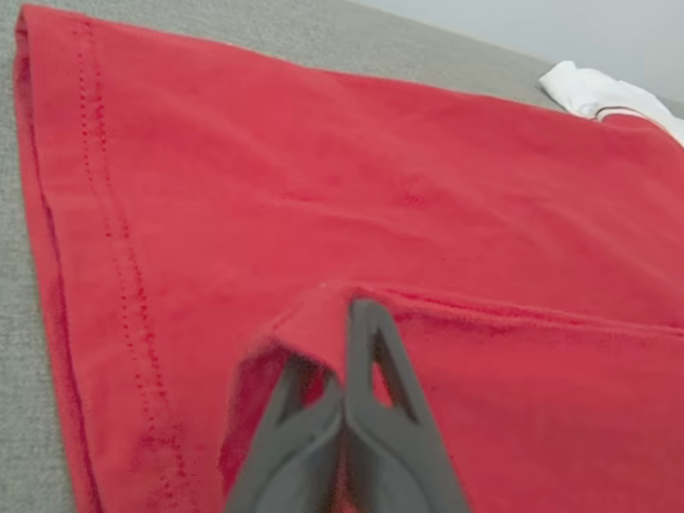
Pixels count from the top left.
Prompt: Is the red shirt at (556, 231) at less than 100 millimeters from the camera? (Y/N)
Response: N

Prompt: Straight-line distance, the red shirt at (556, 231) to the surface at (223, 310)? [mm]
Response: 142

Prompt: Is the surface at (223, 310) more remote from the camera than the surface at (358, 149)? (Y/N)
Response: N

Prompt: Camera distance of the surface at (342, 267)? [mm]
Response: 186

